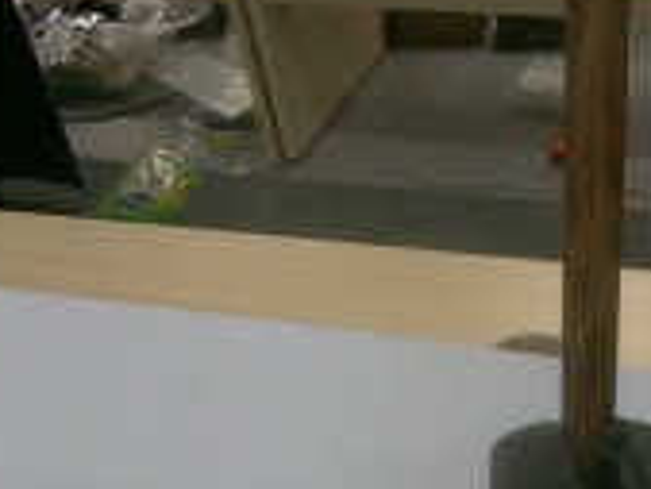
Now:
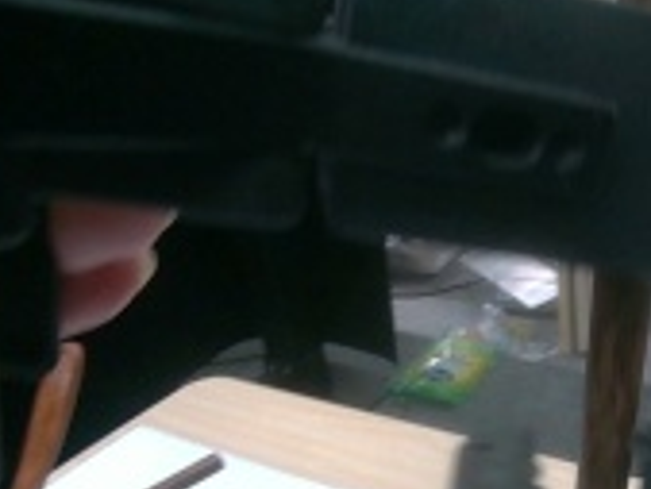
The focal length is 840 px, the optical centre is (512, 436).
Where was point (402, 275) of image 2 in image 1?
[85, 95]
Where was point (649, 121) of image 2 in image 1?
moved
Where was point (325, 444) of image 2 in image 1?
out of view
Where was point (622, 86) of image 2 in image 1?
moved
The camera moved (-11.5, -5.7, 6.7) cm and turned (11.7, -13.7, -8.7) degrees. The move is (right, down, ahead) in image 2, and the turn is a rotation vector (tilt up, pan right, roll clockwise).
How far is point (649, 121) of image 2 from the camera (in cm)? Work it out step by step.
Match in image 1: it moved, so can't triangulate
Depth: about 6.4 cm
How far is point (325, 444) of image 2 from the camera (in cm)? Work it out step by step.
Match in image 1: out of view, so can't triangulate
Depth: about 51.5 cm
